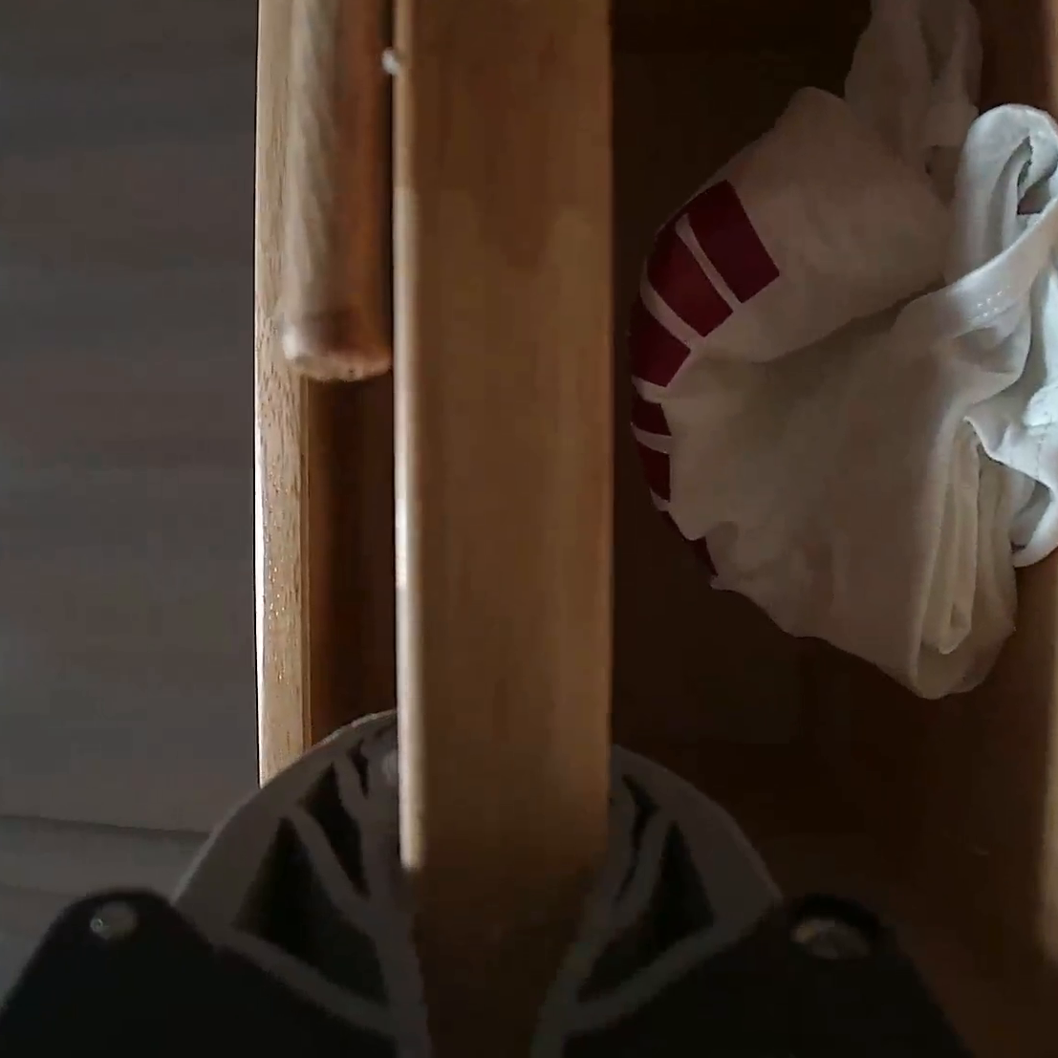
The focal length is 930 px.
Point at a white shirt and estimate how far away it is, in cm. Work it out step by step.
Location: (879, 399)
Endpoints: (739, 595), (1027, 107)
Size in the image = sqrt((1027 - 739)^2 + (595 - 107)^2) = 567 px
True size: about 16.3 cm
Depth = focal length * true size / size in the image = 930 * 16.3 / 567 = 26.7 cm
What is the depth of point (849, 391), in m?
0.28
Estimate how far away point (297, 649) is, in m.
0.22
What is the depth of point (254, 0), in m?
1.02
